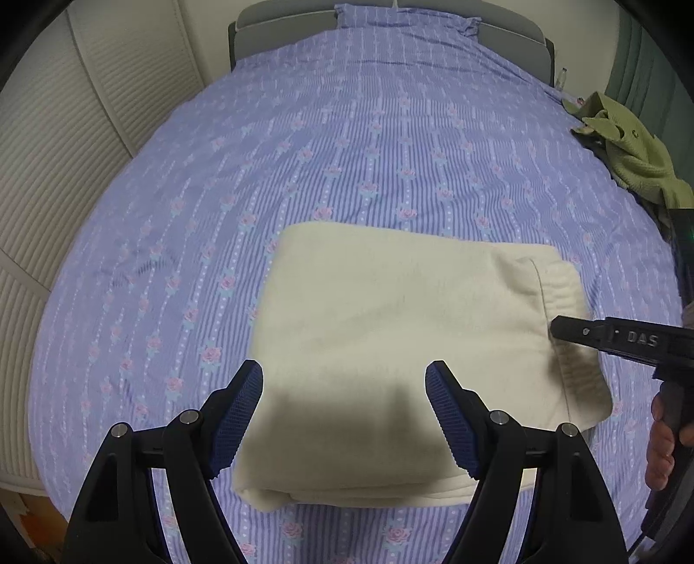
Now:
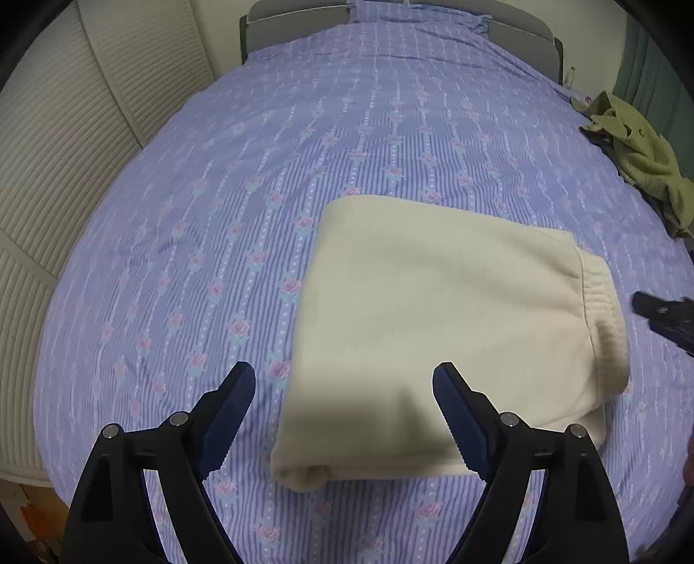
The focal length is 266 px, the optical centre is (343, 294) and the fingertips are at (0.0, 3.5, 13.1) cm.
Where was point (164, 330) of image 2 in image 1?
[144, 353]
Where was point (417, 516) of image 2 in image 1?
[386, 540]
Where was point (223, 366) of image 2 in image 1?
[196, 391]
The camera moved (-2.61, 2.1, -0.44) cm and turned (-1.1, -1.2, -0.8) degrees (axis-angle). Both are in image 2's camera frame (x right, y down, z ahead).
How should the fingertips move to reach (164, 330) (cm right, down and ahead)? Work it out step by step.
In image 1: (144, 353)
Lens distortion: too large to triangulate
Depth ~ 25.5 cm
Right of the camera ~ -20.8 cm
Down from the camera ~ 4.2 cm
Offset = (right, down, depth) - fingertips = (-20.8, 4.2, 25.5) - (0.0, 3.5, 13.1) = (-20.8, 0.7, 12.4) cm
If I closed now, would that point be between the fingertips? no
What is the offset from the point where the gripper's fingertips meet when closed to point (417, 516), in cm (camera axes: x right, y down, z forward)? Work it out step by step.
In image 1: (386, 540)
Lens distortion: too large to triangulate
Depth ~ 16.0 cm
Right of the camera ~ 6.3 cm
Down from the camera ~ 18.8 cm
Offset = (right, down, depth) - fingertips = (6.3, 18.8, 16.0) - (0.0, 3.5, 13.1) = (6.3, 15.3, 2.9) cm
If I closed now, would that point be between the fingertips? no
